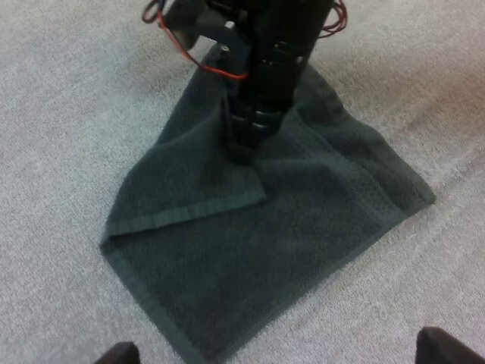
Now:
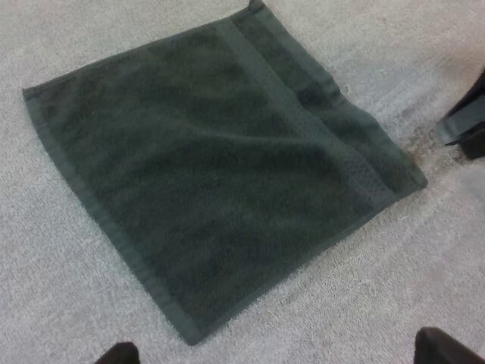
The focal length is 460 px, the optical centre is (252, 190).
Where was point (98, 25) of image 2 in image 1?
[94, 41]
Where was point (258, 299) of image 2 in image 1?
[266, 326]
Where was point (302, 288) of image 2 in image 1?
[311, 313]
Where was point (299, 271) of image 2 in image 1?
[308, 295]
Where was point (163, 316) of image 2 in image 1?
[169, 347]
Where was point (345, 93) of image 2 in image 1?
[349, 107]
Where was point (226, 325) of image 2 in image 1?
[235, 355]
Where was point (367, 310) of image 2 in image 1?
[378, 334]
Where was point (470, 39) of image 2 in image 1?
[474, 47]
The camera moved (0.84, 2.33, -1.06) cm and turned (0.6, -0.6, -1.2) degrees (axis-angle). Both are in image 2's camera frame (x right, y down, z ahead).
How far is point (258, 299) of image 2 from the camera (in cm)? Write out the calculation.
Match in image 1: (266, 326)
Lens distortion: small
Without the rotation = (266, 326) rotated by (-0.6, 0.6, 1.2) degrees = (268, 332)
Parallax in y = 332 - 299 = 33 px
Pixels from centre = 332 - 190 = 142 px
Depth = (focal length * move down - pixels from centre * move ahead) / parallax = (460 * 2.33 - 142 * (-1.06)) / 33 = (1071.8 - (-150.52)) / 33 = 1222.32 / 33 = 37.0 cm
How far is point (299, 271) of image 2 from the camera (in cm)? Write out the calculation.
Match in image 1: (308, 295)
Lens distortion: small
Without the rotation = (308, 295) rotated by (-0.6, 0.6, 1.2) degrees = (311, 301)
Parallax in y = 301 - 271 = 30 px
Pixels from centre = 301 - 190 = 111 px
Depth = (focal length * move down - pixels from centre * move ahead) / parallax = (460 * 2.33 - 111 * (-1.06)) / 30 = (1071.8 - (-117.66)) / 30 = 1189.46 / 30 = 39.6 cm
